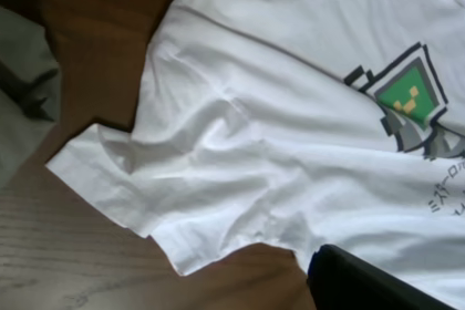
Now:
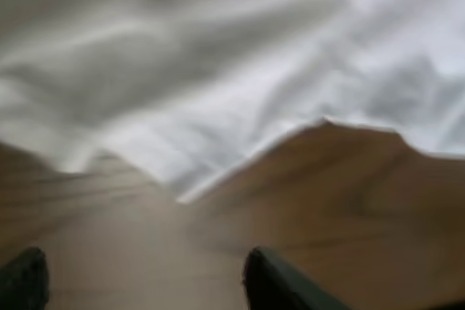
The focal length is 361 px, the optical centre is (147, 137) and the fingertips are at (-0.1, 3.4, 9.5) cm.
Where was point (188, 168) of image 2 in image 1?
[190, 256]
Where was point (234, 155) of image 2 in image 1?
[214, 253]
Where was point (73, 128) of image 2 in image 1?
[143, 218]
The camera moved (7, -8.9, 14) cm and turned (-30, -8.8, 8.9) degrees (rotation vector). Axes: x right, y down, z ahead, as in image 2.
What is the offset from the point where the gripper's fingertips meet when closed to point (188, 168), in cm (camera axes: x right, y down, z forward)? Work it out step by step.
In image 1: (190, 256)
Lens distortion: small
With the camera's turn undone = (190, 256) rotated by (30, 8.8, -8.9) degrees = (250, 50)
Disparity in y = 50 − 168 = -118 px
Pixels from centre = 50 − 137 = -87 px
Depth = (focal length × move down − pixels from centre × move ahead) ÷ disparity = (361 × (-8.9) − (-87) × 14) ÷ (-118) = (-3212.9 − (-1218)) ÷ (-118) = -1994.9 ÷ (-118) = 16.9 cm
Right of the camera = (x − centre x) × depth ÷ focal length = (188 − 147) × 16.9 ÷ 361 = 1.9 cm
Down from the camera = (y − centre y) × depth ÷ focal length = (168 − 137) × 16.9 ÷ 361 = 1.5 cm
From the fingertips = (right, down, depth) − fingertips = (1.9, 1.5, 16.9) − (-0.1, 3.4, 9.5) = (2.0, -1.9, 7.4) cm
Would the fingertips close on that exact spot? no
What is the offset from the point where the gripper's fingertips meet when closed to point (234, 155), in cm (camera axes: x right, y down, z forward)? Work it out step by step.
In image 1: (214, 253)
Lens distortion: small
With the camera's turn undone = (214, 253) rotated by (30, 8.8, -8.9) degrees = (275, 43)
Disparity in y = 43 − 155 = -112 px
Pixels from centre = 43 − 137 = -94 px
Depth = (focal length × move down − pixels from centre × move ahead) ÷ disparity = (361 × (-8.9) − (-94) × 14) ÷ (-112) = (-3212.9 − (-1316)) ÷ (-112) = -1896.9 ÷ (-112) = 16.9 cm
Right of the camera = (x − centre x) × depth ÷ focal length = (234 − 147) × 16.9 ÷ 361 = 4.1 cm
Down from the camera = (y − centre y) × depth ÷ focal length = (155 − 137) × 16.9 ÷ 361 = 0.8 cm
From the fingertips = (right, down, depth) − fingertips = (4.1, 0.8, 16.9) − (-0.1, 3.4, 9.5) = (4.2, -2.6, 7.4) cm
Would the fingertips close on that exact spot? no
